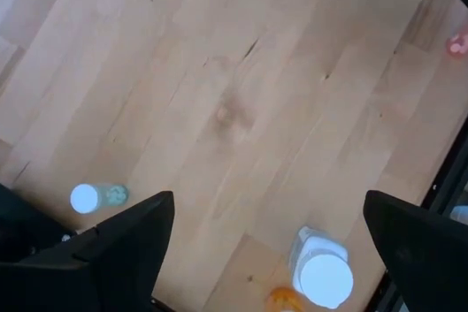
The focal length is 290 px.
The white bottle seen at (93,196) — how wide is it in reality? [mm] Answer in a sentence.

The width across the white bottle seen at (93,196) works out to 23 millimetres.

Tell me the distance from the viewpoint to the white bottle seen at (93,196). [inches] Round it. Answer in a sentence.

Seen from the camera, the white bottle seen at (93,196) lies at a depth of 10 inches.

